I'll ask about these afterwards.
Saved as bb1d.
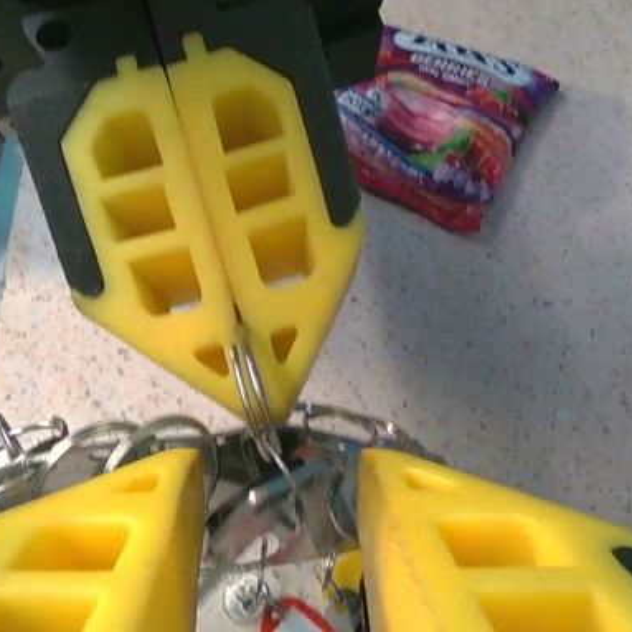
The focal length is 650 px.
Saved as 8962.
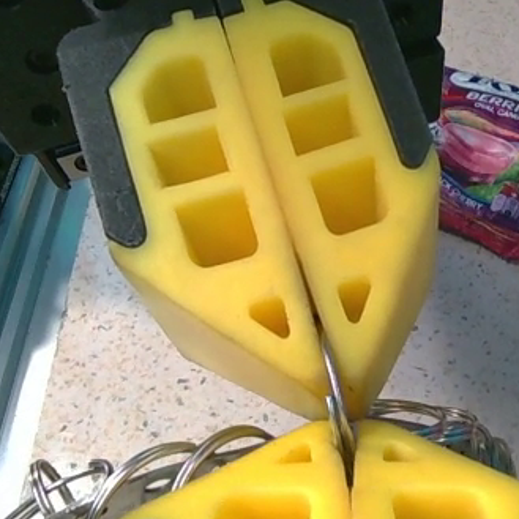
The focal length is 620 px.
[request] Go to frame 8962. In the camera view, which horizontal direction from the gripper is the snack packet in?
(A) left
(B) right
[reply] B
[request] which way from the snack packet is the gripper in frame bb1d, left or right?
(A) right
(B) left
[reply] B
